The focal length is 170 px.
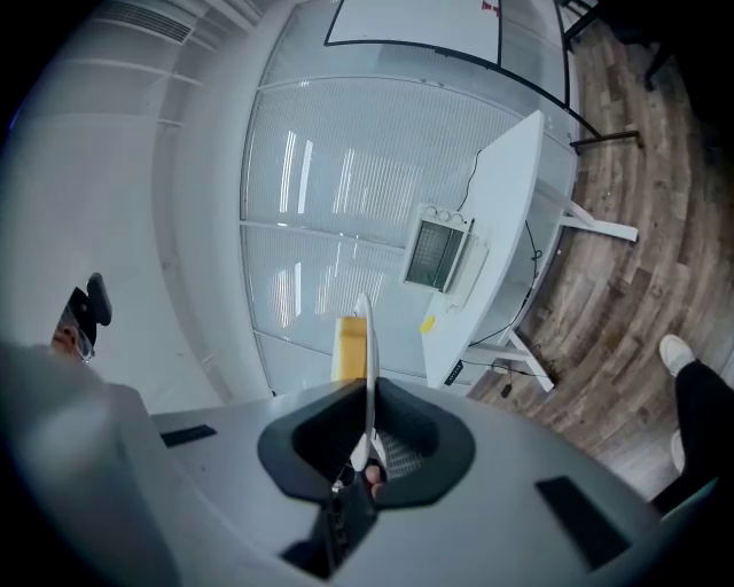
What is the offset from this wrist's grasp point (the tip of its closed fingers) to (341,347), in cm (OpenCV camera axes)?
(-1.1, -1.6, 0.2)

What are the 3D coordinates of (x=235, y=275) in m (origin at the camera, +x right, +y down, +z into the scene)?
(-1.253, -0.148, 1.391)

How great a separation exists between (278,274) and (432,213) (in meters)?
1.219

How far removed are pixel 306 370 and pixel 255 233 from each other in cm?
148.0

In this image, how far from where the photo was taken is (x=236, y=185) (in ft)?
3.435

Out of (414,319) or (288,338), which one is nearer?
(414,319)

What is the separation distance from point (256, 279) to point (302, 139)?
46.11 inches

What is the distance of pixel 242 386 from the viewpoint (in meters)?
2.309

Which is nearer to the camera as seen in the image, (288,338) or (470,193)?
(470,193)

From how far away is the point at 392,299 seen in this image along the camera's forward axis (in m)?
1.247

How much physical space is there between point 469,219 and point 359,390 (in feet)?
2.824

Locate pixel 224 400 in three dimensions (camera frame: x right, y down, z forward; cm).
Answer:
(-263.6, 198.8, 228.7)

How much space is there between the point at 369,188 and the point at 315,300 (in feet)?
3.012

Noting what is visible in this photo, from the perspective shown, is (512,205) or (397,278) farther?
(397,278)

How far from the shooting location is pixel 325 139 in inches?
34.24

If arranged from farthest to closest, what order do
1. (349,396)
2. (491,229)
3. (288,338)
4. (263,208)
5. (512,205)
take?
(288,338) > (263,208) > (491,229) > (512,205) > (349,396)

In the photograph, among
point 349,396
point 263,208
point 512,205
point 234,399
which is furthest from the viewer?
point 234,399

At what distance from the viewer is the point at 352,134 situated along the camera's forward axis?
839mm

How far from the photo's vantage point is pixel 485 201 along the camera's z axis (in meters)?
0.610

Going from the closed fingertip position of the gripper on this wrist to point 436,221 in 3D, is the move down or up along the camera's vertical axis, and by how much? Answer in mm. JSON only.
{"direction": "up", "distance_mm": 370}

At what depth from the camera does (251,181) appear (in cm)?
104.0

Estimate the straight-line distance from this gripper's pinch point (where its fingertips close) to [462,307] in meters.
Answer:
0.684

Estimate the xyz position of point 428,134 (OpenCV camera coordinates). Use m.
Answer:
(0.344, -0.914, 0.776)

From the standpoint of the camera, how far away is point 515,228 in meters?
0.399

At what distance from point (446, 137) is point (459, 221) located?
59.1cm

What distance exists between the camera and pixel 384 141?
83.5 centimetres

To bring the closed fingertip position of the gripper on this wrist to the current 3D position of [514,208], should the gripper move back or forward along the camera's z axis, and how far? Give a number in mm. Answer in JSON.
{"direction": "forward", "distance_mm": 296}
